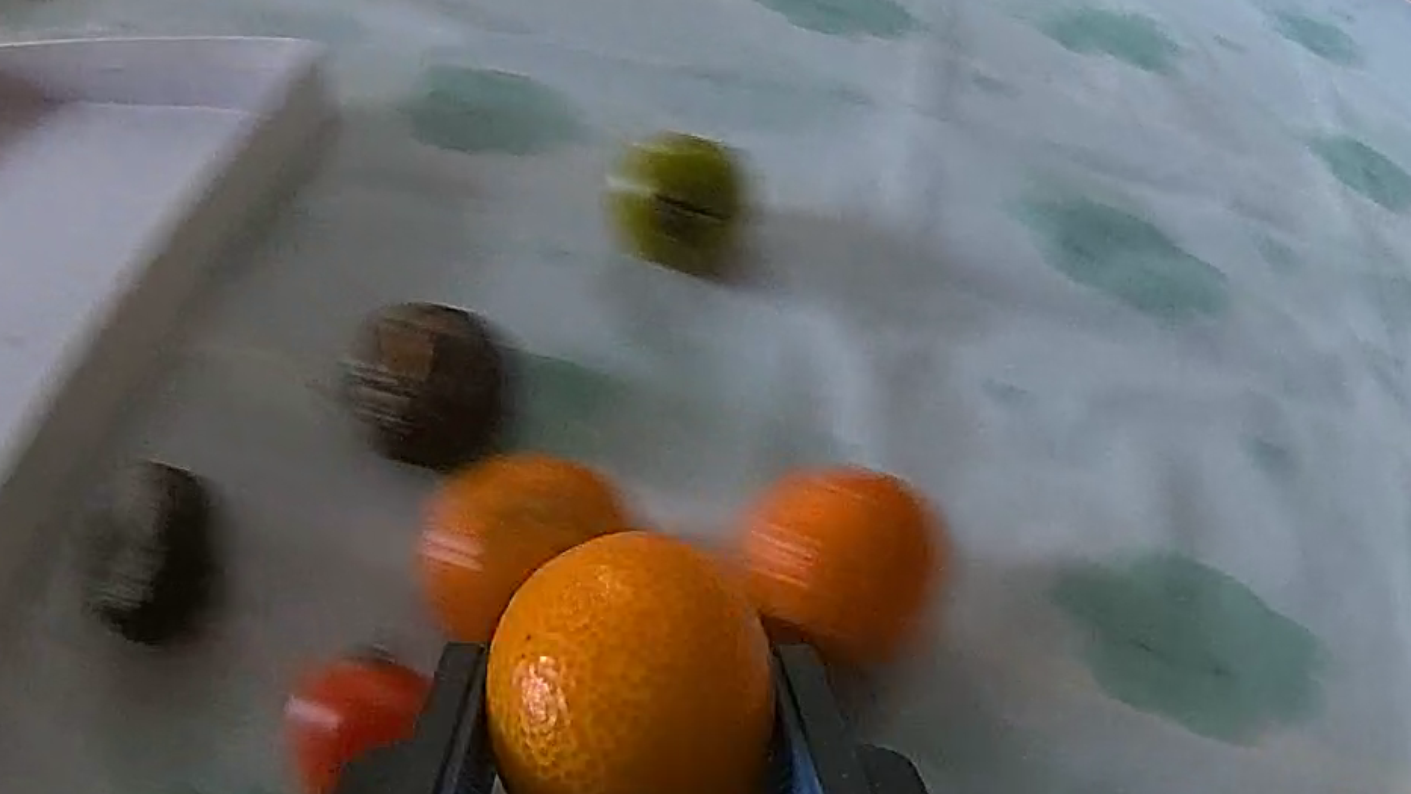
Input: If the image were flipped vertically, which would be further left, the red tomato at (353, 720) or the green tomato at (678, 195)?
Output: the red tomato
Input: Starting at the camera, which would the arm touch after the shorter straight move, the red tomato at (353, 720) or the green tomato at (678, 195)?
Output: the red tomato
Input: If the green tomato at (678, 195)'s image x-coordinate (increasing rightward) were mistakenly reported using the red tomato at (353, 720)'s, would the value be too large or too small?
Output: too small
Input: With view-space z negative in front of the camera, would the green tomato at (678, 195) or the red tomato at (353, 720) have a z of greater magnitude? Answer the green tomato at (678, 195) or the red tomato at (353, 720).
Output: the green tomato
